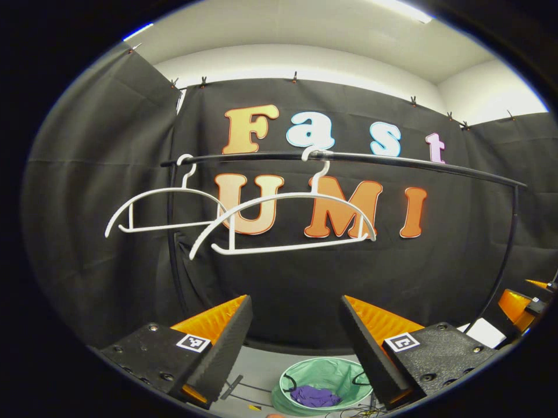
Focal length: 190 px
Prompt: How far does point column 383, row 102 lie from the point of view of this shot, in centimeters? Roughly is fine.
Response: 79cm

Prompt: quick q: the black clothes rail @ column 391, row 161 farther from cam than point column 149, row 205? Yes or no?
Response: no

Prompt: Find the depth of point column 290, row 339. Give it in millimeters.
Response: 922mm

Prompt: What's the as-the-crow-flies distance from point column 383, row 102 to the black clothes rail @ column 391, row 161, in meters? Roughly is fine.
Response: 0.91m

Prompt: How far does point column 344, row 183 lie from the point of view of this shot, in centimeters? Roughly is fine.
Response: 81cm

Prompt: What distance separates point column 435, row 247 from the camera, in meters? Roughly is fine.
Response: 0.71m

